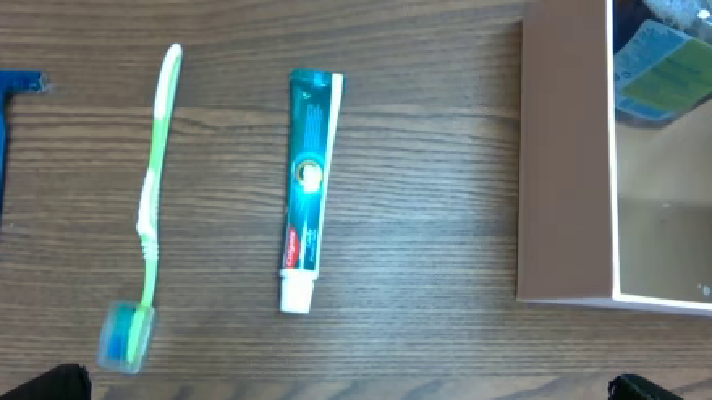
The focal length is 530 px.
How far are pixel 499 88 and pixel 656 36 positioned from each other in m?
0.097

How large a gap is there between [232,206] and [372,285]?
3.70 inches

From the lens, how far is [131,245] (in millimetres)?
297

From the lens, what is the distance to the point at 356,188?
315 millimetres

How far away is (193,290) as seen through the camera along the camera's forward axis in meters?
0.295

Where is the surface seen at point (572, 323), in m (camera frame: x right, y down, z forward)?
(0.128, 0.073, 0.310)

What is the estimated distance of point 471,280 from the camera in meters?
0.310

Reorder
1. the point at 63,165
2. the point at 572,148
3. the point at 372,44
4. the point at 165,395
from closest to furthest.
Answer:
the point at 572,148
the point at 165,395
the point at 63,165
the point at 372,44

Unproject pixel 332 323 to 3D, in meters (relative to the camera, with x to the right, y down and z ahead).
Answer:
(-0.013, 0.070, 0.298)

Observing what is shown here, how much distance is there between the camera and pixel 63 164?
0.995 feet

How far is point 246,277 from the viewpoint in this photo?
299 millimetres

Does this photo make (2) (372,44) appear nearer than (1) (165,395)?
No

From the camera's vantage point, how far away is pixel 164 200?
304mm

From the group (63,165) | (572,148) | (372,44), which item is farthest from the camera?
(372,44)

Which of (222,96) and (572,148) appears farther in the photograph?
(222,96)

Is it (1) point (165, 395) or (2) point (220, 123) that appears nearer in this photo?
(1) point (165, 395)

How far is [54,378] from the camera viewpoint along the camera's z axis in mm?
85

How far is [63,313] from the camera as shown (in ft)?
0.940

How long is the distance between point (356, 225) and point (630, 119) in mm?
190

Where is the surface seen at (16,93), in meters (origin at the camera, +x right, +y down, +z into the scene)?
(-0.202, -0.064, 0.309)

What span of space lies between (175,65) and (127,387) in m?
0.186

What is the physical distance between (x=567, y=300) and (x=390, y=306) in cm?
9.5

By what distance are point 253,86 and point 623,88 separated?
216 millimetres
